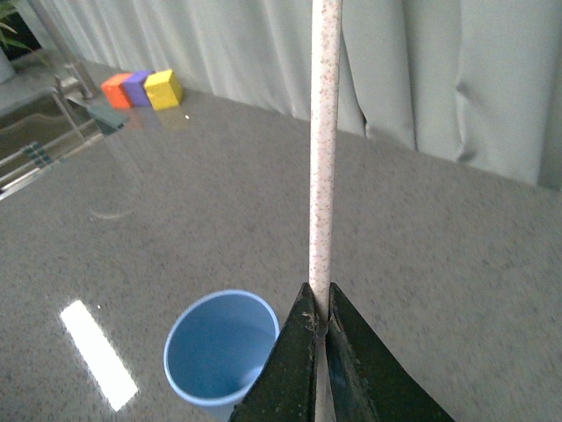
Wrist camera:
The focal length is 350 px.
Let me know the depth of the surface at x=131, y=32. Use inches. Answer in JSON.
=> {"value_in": 34.7}
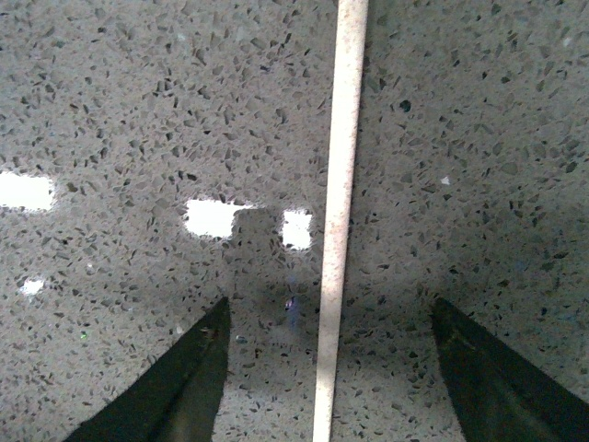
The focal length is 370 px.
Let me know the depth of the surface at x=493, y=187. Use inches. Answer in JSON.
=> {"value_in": 3.6}
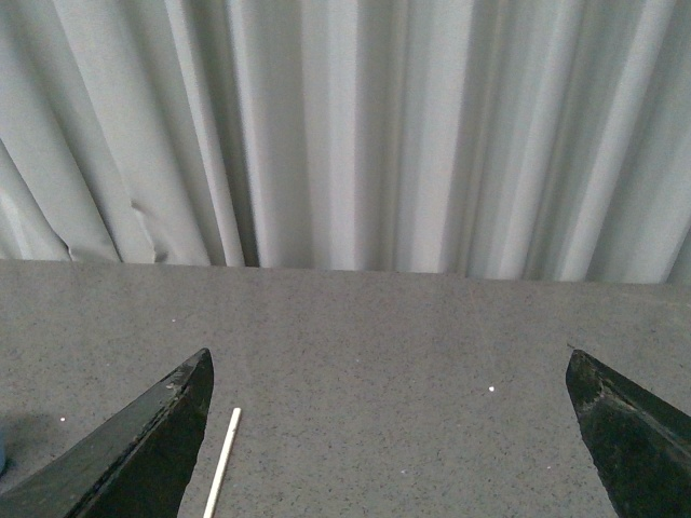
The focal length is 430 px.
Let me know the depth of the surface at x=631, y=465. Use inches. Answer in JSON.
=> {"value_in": 3.1}
